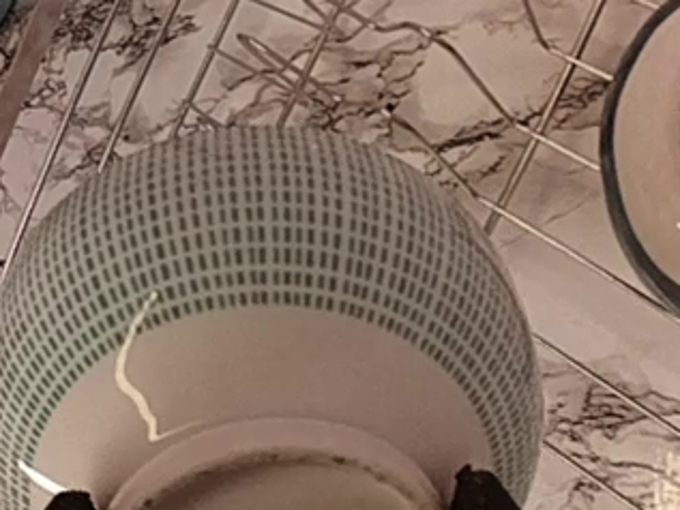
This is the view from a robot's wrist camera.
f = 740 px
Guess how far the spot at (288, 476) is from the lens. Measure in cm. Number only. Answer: 8
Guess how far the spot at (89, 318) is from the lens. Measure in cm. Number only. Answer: 10
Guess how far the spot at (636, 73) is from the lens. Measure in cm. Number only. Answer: 18
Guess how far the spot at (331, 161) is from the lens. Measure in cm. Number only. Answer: 11
